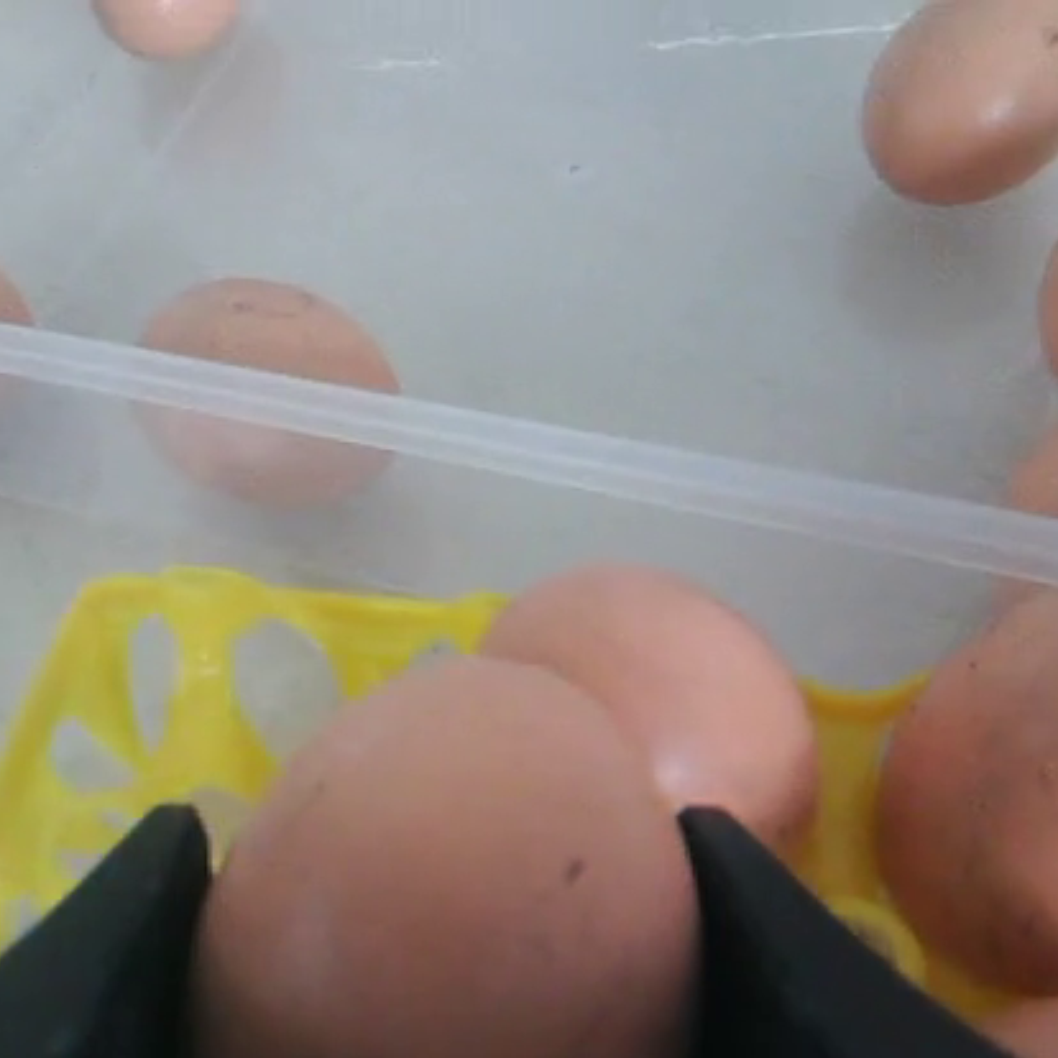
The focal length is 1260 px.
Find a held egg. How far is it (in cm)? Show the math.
Pixel: (668, 686)
Endpoints: (551, 583), (809, 800)
Size in the image = √((809 - 551)² + (800 - 583)²) = 337 px
Actual size ≈ 4.1 cm
Depth = focal length · actual size / size in the image = 1260 · 4.1 / 337 = 15.3 cm
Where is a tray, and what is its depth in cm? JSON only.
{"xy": [95, 770], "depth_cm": 19.3}
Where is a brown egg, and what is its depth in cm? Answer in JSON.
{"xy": [445, 949], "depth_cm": 8.7}
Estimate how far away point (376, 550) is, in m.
0.236
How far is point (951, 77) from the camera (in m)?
0.253
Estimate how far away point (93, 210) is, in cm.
33.6
